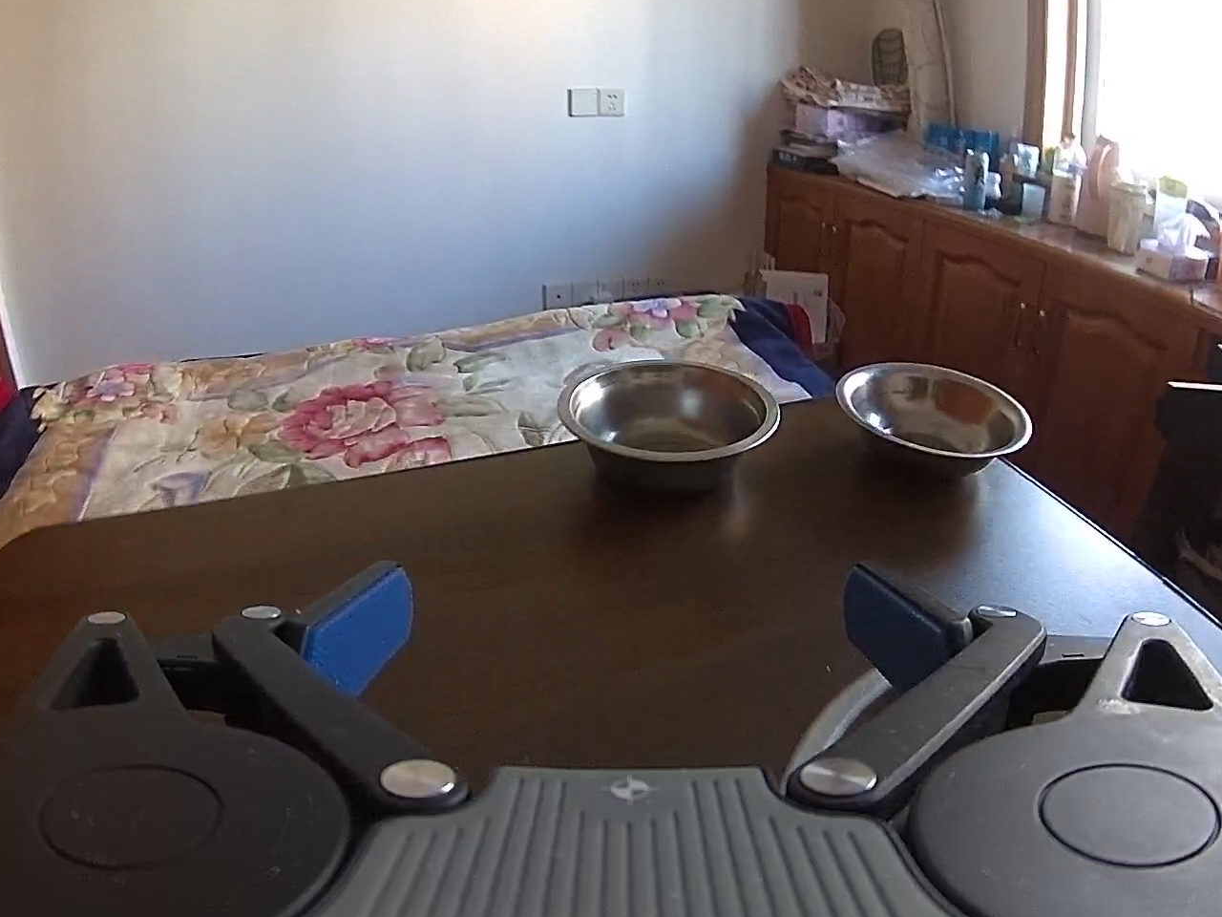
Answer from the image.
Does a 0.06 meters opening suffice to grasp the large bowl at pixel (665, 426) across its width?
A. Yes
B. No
B. No
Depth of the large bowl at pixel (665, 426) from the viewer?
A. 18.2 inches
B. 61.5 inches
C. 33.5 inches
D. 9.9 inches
A. 18.2 inches
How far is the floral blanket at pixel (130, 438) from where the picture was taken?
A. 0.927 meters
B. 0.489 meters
A. 0.927 meters
